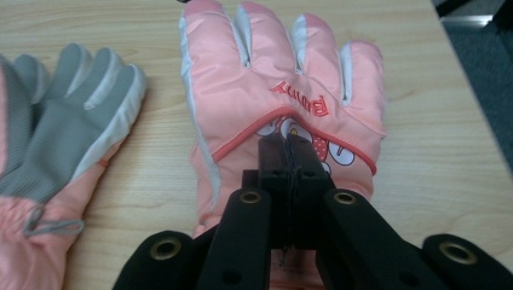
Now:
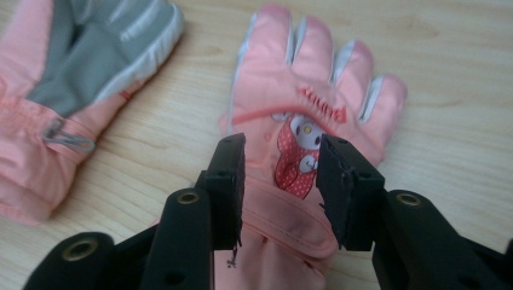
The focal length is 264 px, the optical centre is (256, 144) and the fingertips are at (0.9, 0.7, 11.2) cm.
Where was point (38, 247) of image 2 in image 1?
out of view
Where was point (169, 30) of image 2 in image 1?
[134, 88]
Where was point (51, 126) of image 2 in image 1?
[30, 217]
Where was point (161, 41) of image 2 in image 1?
[129, 101]
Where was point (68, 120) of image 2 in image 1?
[48, 205]
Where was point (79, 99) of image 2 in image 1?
[57, 179]
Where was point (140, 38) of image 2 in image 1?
[106, 102]
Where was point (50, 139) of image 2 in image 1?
[32, 232]
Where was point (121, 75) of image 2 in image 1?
[96, 143]
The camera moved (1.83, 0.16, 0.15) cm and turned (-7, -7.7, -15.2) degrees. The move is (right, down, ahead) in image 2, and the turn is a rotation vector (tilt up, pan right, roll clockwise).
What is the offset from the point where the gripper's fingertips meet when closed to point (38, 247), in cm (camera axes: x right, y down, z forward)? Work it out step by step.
Match in image 1: out of view, so can't triangulate
Estimated depth ≈ 16.8 cm
Right of the camera = (x - centre x) * depth / focal length = (38 - 256) * 16.8 / 264 = -13.9 cm
Down from the camera = (y - centre y) * depth / focal length = (247 - 144) * 16.8 / 264 = 6.6 cm
From the fingertips = (right, down, depth) - fingertips = (-13.9, 6.6, 16.8) - (0.9, 0.7, 11.2) = (-14.8, 5.9, 5.6) cm
Would the fingertips close on that exact spot? no
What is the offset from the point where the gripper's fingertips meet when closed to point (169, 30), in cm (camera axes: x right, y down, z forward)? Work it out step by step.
Match in image 1: (134, 88)
Lens distortion: small
With the camera's turn undone = (134, 88) rotated by (7, 7.7, 15.2) degrees = (193, 31)
Shift in x = 193 - 169 = 24 px
Pixels from centre = 193 - 256 = -63 px
Depth = (focal length * move right - pixels from centre * move ahead) / shift = (264 * 1.83 - (-63) * 0.15) / 24 = (483.12 - (-9.45)) / 24 = 492.57 / 24 = 20.5 cm
Right of the camera = (x - centre x) * depth / focal length = (169 - 256) * 20.5 / 264 = -6.8 cm
Down from the camera = (y - centre y) * depth / focal length = (30 - 144) * 20.5 / 264 = -8.9 cm
From the fingertips = (right, down, depth) - fingertips = (-6.8, -8.9, 20.5) - (0.9, 0.7, 11.2) = (-7.7, -9.6, 9.3) cm
Would the fingertips close on that exact spot? no
